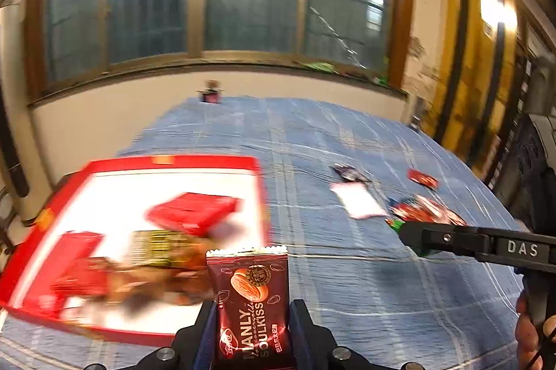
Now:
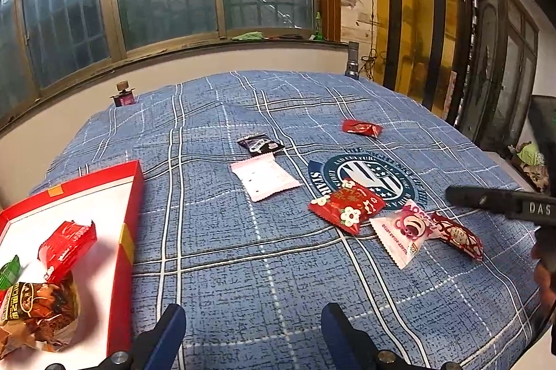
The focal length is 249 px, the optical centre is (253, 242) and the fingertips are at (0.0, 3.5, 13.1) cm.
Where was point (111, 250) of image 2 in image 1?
[240, 225]
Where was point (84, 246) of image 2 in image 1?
[227, 215]
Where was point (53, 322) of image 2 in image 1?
[199, 276]
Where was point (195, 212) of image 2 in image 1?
[306, 214]
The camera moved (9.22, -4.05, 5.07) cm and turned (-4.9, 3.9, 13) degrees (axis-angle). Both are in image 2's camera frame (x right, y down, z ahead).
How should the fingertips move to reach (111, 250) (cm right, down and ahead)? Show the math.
Match in image 1: (240, 225)
Lens distortion: too large to triangulate
Depth ~ 20.6 cm
Right of the camera ~ -13.3 cm
Down from the camera ~ 0.7 cm
Offset = (right, down, depth) - fingertips = (-13.3, 0.7, 20.6) - (0.0, 3.5, 13.1) = (-13.3, -2.8, 7.5) cm
Is that point where the fingertips would close? no
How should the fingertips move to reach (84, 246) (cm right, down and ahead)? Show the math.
Match in image 1: (227, 215)
Lens distortion: too large to triangulate
Depth ~ 16.8 cm
Right of the camera ~ -13.7 cm
Down from the camera ~ 0.3 cm
Offset = (right, down, depth) - fingertips = (-13.7, 0.3, 16.8) - (0.0, 3.5, 13.1) = (-13.7, -3.2, 3.7) cm
Is that point where the fingertips would close? no
